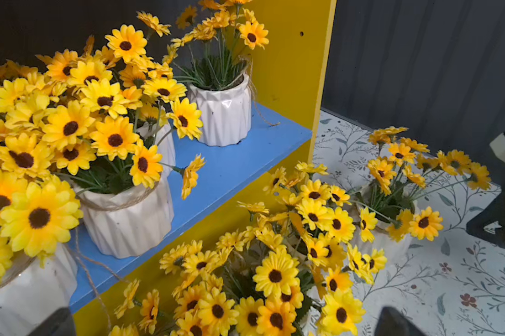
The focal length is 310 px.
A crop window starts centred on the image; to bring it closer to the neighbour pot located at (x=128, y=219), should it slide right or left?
Left.
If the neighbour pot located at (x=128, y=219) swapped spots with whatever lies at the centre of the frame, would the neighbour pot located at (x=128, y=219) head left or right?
Right.
